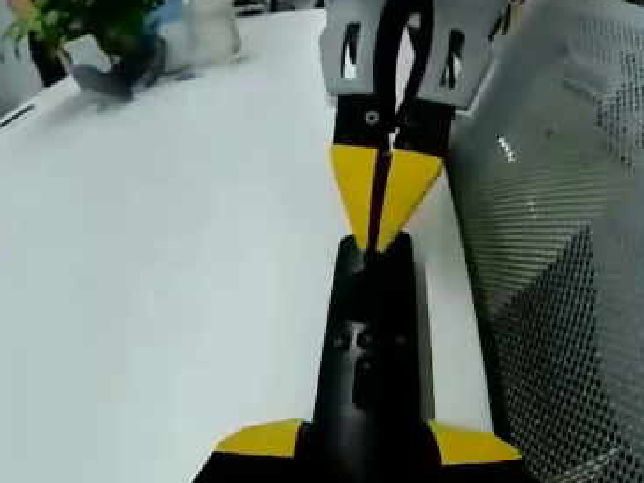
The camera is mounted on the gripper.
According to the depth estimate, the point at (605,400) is 4.5 inches from the camera.
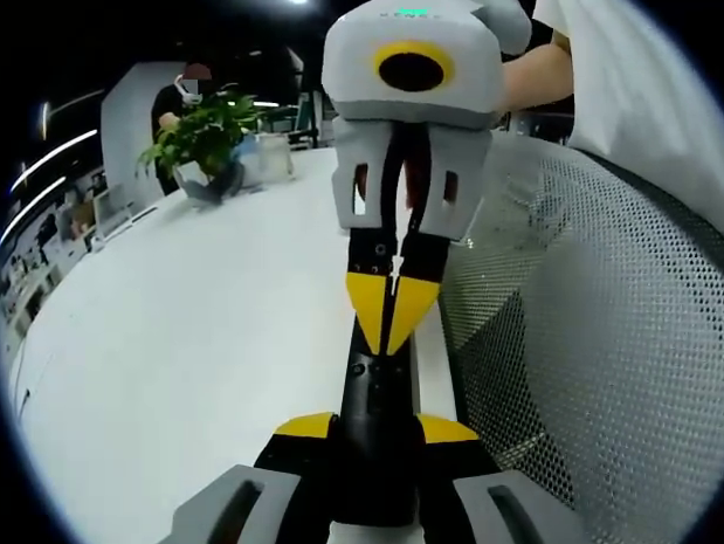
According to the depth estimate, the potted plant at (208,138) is 18.7 inches from the camera.
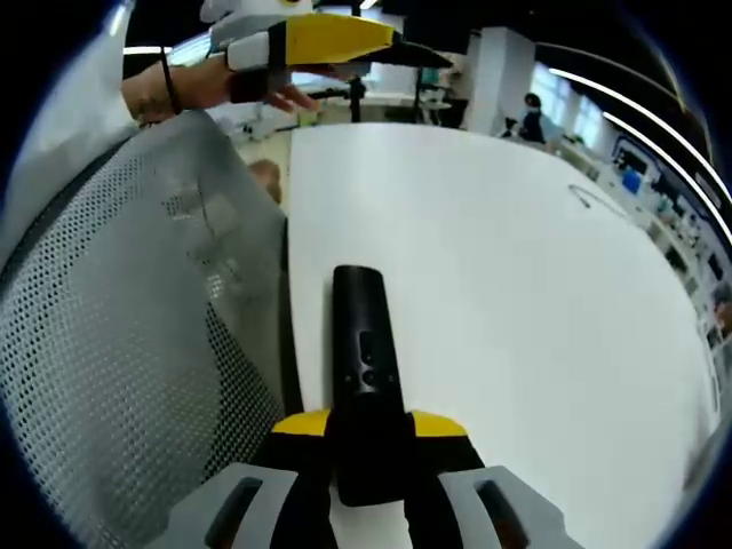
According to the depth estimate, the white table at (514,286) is 7.4 inches from the camera.
